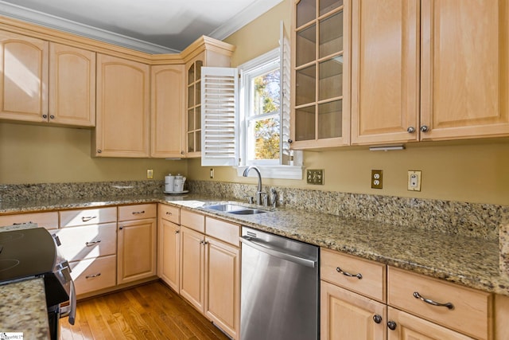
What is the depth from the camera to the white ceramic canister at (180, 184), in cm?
333.8
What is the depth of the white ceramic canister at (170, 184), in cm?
335.4
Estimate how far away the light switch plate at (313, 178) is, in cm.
210.0
